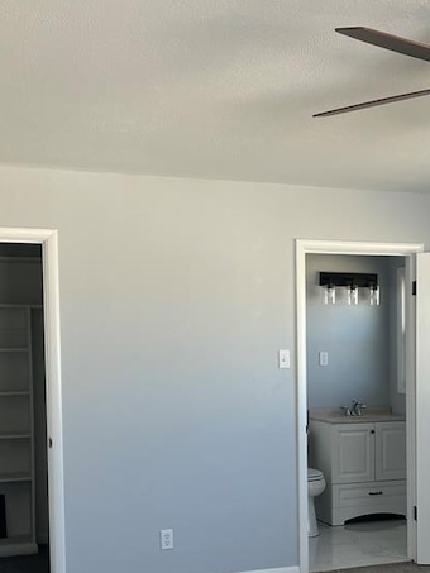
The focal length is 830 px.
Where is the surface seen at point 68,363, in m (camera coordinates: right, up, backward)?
(-0.78, -0.42, -4.54)

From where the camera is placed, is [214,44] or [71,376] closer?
[214,44]

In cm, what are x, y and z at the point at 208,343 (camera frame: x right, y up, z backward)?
(-4, -33, -477)

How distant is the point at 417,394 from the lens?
5.06m

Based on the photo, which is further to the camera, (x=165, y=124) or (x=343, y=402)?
(x=343, y=402)

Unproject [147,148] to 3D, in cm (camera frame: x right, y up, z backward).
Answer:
(-32, 65, -409)

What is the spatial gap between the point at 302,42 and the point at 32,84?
3.40 feet

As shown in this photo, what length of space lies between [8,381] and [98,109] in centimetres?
310

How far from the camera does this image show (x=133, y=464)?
4.60 meters

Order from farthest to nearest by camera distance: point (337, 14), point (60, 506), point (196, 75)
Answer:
point (60, 506)
point (196, 75)
point (337, 14)

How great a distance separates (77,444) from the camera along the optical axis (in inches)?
178

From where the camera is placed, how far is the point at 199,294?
15.7 feet

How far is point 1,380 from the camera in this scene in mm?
6023

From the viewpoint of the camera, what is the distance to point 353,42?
8.64ft

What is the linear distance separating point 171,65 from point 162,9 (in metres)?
0.45

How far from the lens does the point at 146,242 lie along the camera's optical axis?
4706 mm

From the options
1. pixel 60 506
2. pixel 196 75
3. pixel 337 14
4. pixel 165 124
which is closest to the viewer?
pixel 337 14

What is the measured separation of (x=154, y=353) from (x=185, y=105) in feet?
5.64

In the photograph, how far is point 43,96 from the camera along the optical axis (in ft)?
10.8

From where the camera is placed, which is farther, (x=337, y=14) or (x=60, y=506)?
(x=60, y=506)

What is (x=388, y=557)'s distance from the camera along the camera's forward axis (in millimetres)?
5199

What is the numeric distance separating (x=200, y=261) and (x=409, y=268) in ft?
4.62

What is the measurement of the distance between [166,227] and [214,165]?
505 millimetres
